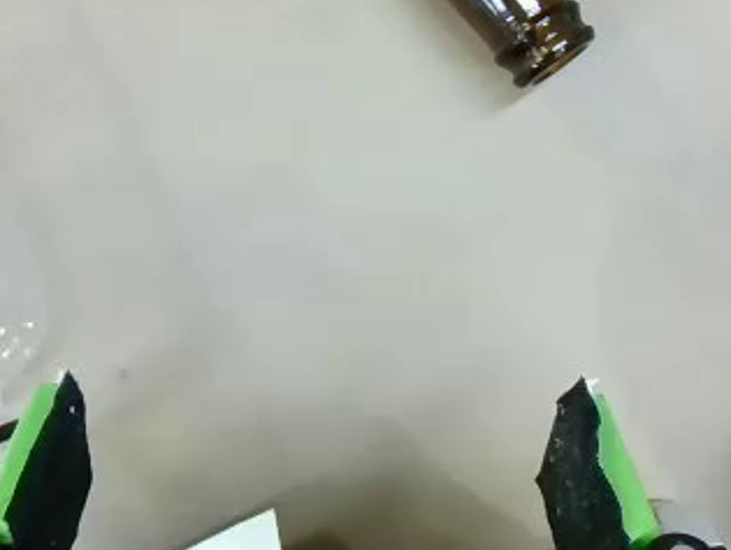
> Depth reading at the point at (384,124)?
That's 24.3 cm.
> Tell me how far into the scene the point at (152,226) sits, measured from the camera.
I'd say 24.4 cm.
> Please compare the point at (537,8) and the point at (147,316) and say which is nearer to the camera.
It's the point at (537,8).
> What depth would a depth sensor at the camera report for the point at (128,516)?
Close to 24.4 cm.
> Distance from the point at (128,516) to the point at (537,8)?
18.8 cm or so.
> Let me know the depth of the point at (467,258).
I'd estimate 24.2 cm.
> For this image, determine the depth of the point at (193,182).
24.4 cm, roughly.
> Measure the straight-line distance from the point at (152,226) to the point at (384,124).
roughly 7.5 cm
